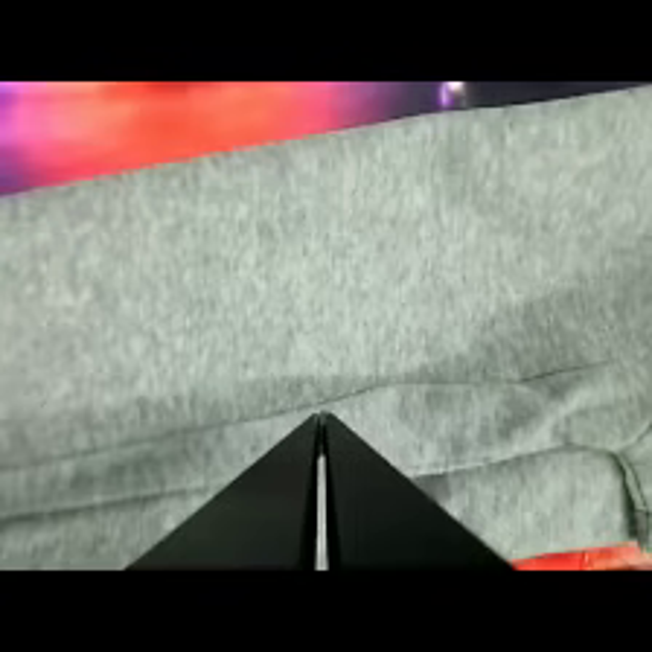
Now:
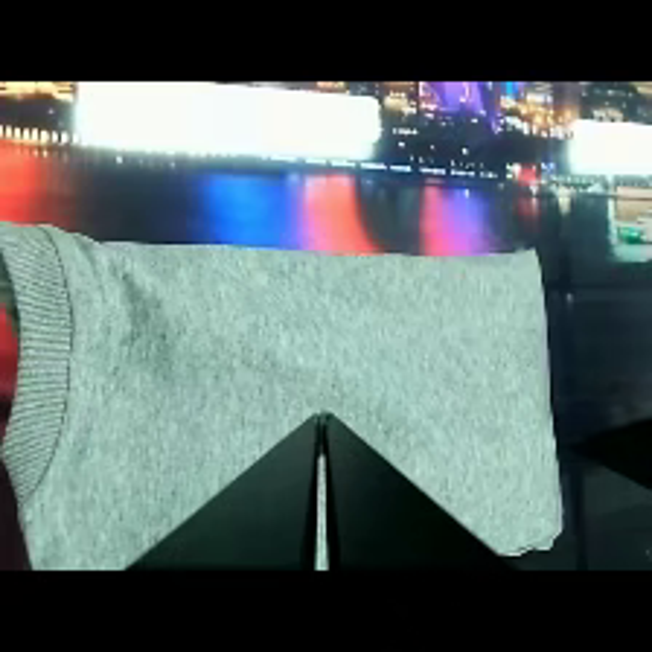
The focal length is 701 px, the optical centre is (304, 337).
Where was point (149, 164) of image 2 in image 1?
out of view
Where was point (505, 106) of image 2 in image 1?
out of view
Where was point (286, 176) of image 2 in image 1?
out of view
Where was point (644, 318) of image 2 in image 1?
out of view
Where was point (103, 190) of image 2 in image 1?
out of view
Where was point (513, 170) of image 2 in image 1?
out of view
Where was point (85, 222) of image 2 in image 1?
out of view
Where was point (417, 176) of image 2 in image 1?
out of view
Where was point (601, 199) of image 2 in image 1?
out of view
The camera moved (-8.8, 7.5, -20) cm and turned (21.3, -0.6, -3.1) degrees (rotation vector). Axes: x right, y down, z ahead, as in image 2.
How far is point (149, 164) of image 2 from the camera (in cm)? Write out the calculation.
Same point in image 1: out of view, so can't triangulate
Depth ≈ 36.0 cm
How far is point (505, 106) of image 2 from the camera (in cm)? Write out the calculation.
Same point in image 1: out of view, so can't triangulate
Depth ≈ 44.5 cm
